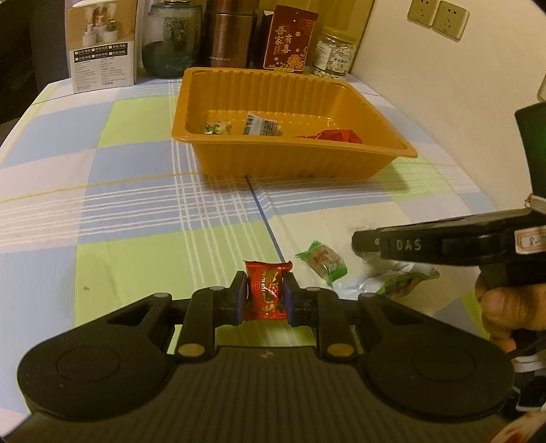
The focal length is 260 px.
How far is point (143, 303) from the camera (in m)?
0.084
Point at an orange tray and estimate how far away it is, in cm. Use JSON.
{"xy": [287, 160], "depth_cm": 25.4}
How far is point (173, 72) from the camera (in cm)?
42.6
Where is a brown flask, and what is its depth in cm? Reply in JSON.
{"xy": [229, 34], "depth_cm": 41.6}
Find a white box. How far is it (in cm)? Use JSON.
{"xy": [102, 44], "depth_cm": 30.6}
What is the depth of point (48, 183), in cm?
21.0
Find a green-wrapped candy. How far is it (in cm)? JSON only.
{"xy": [322, 261], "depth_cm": 20.2}
